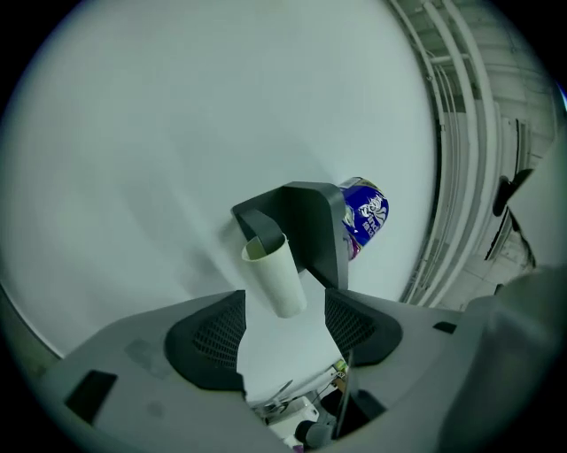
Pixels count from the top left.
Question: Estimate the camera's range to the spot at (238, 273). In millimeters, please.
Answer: 193 mm.

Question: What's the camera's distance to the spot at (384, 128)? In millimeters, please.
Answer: 252 mm.

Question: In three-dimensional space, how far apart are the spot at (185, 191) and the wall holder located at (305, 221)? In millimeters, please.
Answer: 152 mm.

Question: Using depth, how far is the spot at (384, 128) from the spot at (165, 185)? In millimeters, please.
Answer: 464 mm.

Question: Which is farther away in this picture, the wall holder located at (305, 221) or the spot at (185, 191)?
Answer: The wall holder located at (305, 221).

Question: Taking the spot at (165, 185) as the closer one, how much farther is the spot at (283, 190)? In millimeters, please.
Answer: 67 mm.

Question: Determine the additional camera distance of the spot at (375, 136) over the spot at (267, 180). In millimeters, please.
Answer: 71 mm.

